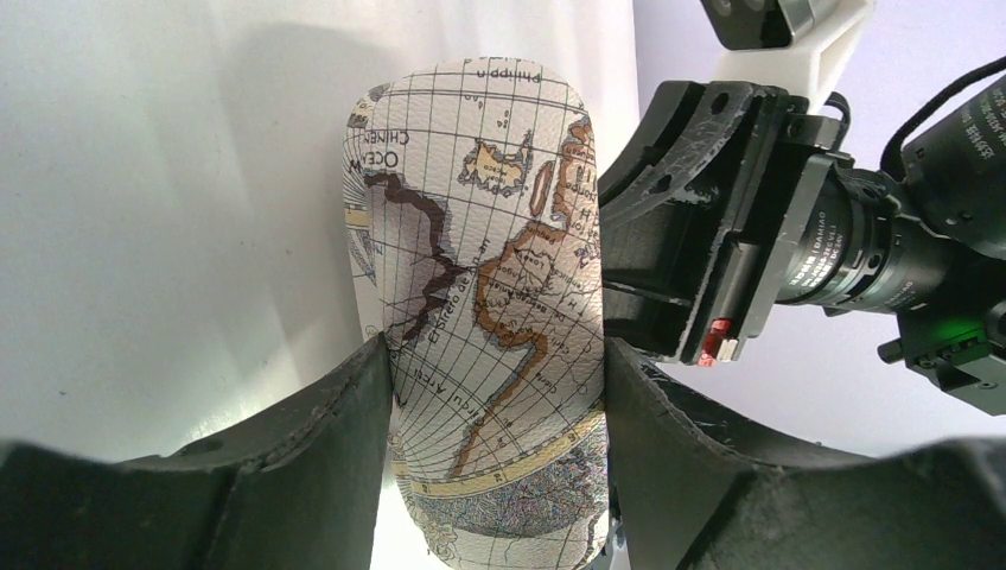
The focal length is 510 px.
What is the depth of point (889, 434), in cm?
71.5
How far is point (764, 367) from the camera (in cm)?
75.6
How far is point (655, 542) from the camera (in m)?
0.097
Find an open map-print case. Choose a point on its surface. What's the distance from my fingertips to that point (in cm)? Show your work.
Where the fingertips would meet: pixel (499, 349), depth ≈ 14.9 cm
Open map-print case: pixel (486, 298), depth ≈ 12.6 cm
Forward = object depth - fingertip depth = 12.6 - 14.9 = -2.3 cm
Right of the fingertips ≈ -0.3 cm
Down from the fingertips ≈ -1.5 cm
Distance = sqrt(forward^2 + right^2 + down^2) = sqrt((-2.3)^2 + (-0.3)^2 + (-1.5)^2) = 2.8 cm
